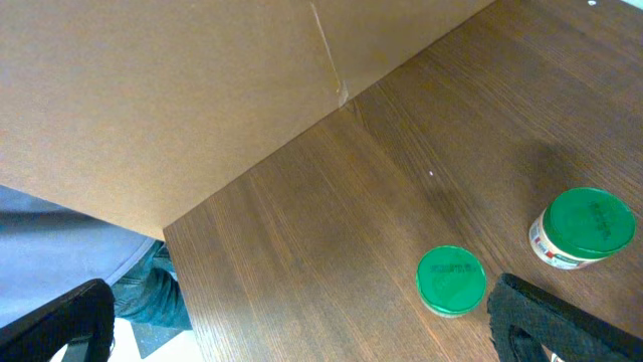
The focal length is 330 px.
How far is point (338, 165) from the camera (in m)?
0.517
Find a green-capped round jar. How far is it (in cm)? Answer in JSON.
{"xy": [449, 276], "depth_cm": 32.5}
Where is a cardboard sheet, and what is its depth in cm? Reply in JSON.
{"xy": [159, 91], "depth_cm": 37.2}
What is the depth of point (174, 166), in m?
0.468
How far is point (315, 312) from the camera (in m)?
0.431
